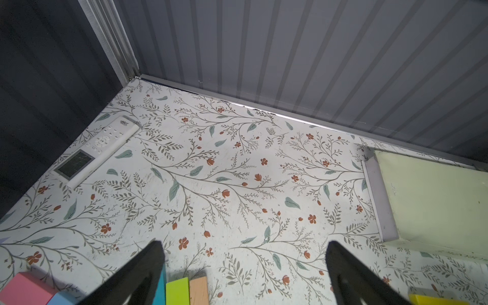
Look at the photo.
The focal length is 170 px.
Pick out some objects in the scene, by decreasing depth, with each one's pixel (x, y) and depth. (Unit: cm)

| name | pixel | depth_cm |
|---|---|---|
| white power strip | [79, 165] | 31.0 |
| tan wooden block | [198, 291] | 24.0 |
| green block | [177, 291] | 23.8 |

